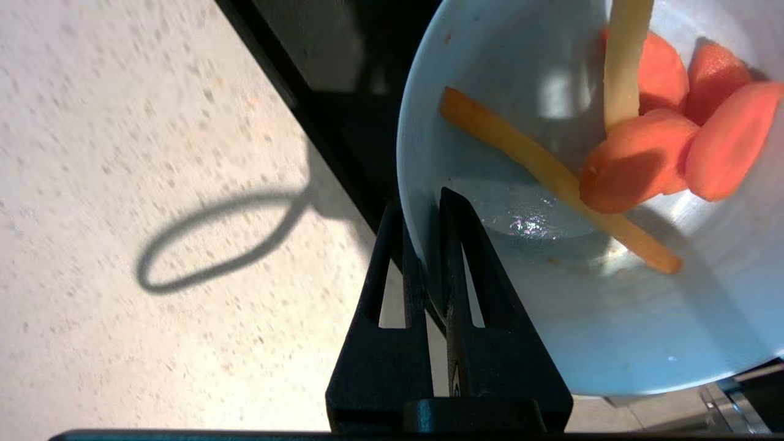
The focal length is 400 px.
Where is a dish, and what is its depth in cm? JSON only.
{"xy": [612, 331], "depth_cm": 13.8}
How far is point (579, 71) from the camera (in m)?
0.128
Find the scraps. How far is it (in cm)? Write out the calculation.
Position in the image: (637, 165)
Opposite edges: (624, 120), (652, 196)
Size in the image = sqrt((652 - 624)**2 + (196 - 120)**2) = 81 px
True size ~ 2.6 cm
Distance = focal length * true size / size in the image = 400 * 2.6 / 81 = 12.8 cm
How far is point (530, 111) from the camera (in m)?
0.134
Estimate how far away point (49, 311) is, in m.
0.230
